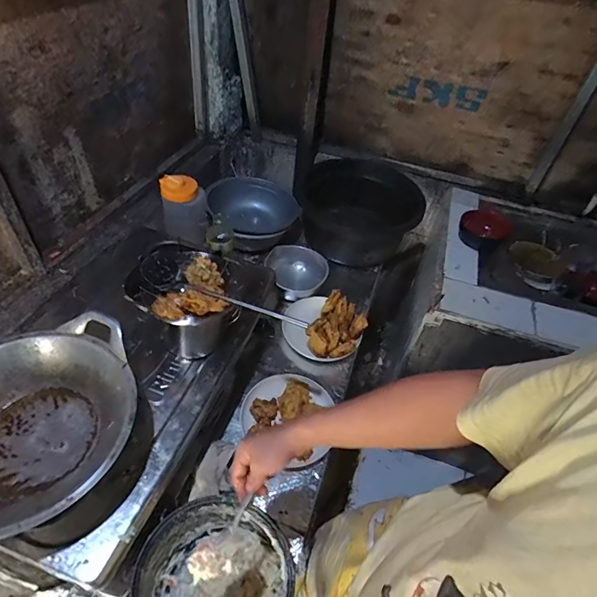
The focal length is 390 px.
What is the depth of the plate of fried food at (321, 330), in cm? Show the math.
Opposite edges: (281, 326), (367, 326)
Real span ~ 23.7 cm
Span in the image = 367 - 281 = 86 px
Depth = focal length * real span / span in the image = 390 * 23.7 / 86 = 107.5 cm
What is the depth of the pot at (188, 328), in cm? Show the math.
Opposite edges: (139, 257), (218, 343)
Real span ~ 23.9 cm
Span in the image = sqrt((218 - 139)**2 + (343 - 257)**2) = 117 px
Depth = focal length * real span / span in the image = 390 * 23.9 / 117 = 79.7 cm
